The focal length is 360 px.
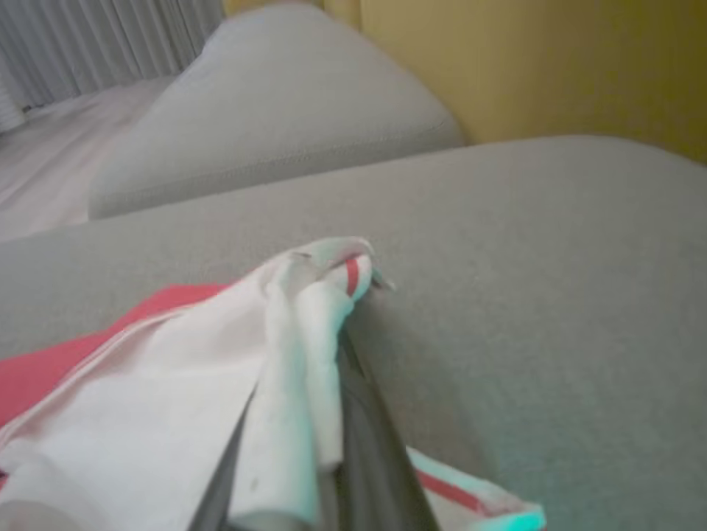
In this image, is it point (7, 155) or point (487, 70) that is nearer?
point (487, 70)

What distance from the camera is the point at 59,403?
0.13 meters

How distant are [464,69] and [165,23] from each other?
10.779ft

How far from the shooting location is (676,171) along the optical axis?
0.934 feet

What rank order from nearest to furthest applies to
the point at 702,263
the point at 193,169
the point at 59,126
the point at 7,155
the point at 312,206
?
the point at 702,263 → the point at 312,206 → the point at 193,169 → the point at 7,155 → the point at 59,126

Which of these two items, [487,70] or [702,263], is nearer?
[702,263]

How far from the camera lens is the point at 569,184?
277 millimetres

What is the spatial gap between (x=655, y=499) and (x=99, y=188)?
24.08 inches

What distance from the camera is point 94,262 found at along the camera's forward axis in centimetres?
24.7

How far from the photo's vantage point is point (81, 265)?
0.25 m

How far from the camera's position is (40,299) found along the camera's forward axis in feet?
0.71

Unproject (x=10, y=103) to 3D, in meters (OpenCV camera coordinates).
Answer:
(-2.476, -1.190, 2.390)

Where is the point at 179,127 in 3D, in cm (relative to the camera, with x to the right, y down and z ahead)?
(-26.9, -21.4, 55.1)

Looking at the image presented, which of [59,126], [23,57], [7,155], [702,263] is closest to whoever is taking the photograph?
[702,263]

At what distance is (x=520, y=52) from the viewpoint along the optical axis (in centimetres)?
45.0

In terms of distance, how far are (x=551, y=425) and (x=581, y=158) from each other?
0.25 m

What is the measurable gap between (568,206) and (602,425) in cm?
15.5

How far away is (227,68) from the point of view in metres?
0.82

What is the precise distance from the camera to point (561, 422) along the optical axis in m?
0.14

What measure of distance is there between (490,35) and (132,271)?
49.6 cm

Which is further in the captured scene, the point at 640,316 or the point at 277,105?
the point at 277,105

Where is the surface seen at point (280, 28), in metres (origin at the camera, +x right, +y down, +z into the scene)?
(-0.231, -0.741, 1.168)

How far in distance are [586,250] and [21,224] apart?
1660 millimetres
